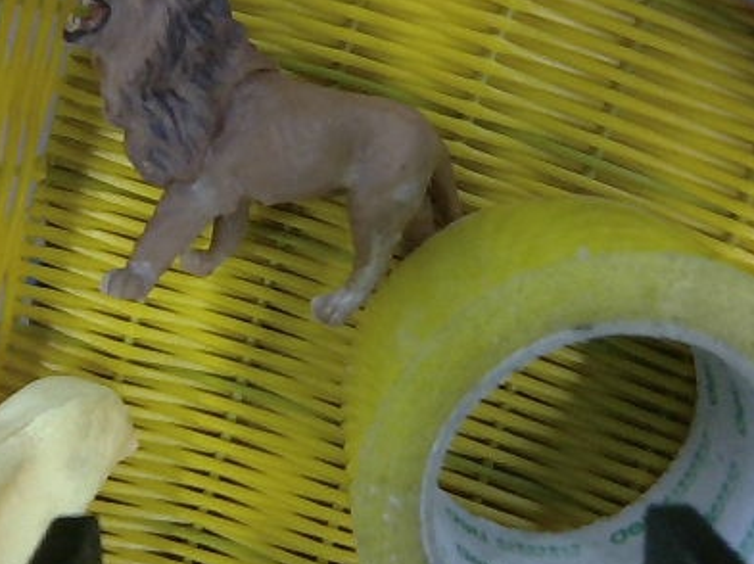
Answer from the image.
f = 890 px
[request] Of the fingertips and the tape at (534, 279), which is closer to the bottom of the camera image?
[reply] The fingertips are nearer the bottom of the camera image than the tape at (534, 279).
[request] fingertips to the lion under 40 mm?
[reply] No
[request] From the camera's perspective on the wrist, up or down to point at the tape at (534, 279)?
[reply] Go up.
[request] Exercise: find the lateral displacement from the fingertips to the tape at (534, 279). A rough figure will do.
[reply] For the tape at (534, 279): 35 mm to the right.
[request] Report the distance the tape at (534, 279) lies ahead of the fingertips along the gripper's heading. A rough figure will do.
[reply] The tape at (534, 279): 24 mm.
